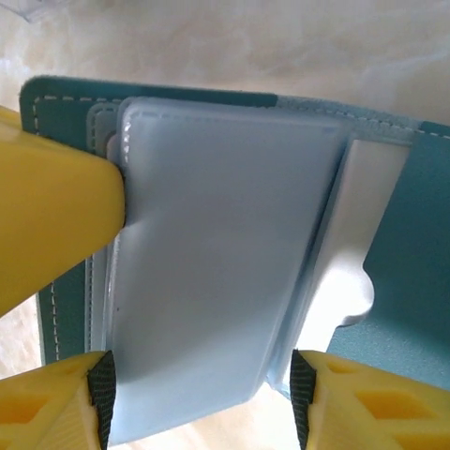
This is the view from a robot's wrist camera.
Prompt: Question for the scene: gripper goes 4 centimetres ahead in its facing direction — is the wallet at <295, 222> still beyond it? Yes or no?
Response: No.

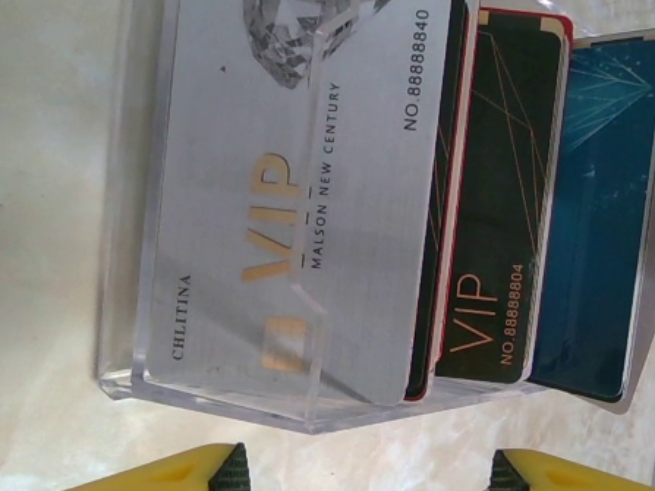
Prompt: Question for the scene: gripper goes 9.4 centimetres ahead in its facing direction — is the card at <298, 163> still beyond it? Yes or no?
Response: No.

